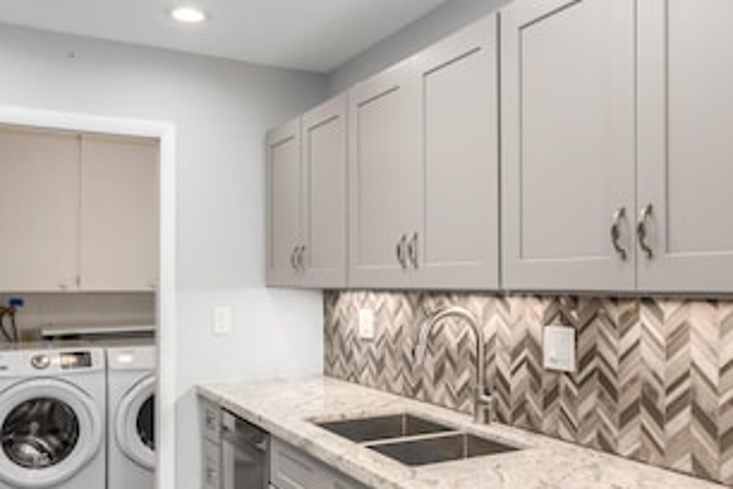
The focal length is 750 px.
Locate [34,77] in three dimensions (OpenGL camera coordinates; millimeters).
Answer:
(-1361, 683, -3190)

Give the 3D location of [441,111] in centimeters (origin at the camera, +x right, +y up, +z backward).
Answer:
(23, 40, -230)

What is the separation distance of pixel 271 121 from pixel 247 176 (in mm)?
300

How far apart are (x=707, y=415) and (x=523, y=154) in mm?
779

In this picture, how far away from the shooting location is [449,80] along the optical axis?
89.1 inches

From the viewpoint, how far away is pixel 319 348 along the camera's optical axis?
372cm

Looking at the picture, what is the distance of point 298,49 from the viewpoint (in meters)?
3.43

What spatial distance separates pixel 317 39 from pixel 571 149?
1801mm

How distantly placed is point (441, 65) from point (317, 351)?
1839mm

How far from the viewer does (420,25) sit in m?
3.02

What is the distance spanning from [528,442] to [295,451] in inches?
29.1

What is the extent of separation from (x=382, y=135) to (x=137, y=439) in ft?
9.13

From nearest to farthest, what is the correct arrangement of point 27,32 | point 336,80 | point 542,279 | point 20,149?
point 542,279
point 27,32
point 336,80
point 20,149

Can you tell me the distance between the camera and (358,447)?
2.17 meters

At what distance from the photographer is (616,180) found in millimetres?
1635

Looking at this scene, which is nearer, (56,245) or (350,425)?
(350,425)

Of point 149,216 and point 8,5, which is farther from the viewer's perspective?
point 149,216

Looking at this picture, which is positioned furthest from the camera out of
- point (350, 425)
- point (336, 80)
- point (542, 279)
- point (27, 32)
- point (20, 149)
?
point (20, 149)

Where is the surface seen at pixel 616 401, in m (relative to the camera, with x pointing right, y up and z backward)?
(0.68, -0.43, -2.01)

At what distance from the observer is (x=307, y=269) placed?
3.20 m

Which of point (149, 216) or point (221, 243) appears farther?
point (149, 216)

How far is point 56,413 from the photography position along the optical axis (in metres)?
4.38

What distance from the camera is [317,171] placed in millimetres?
3128
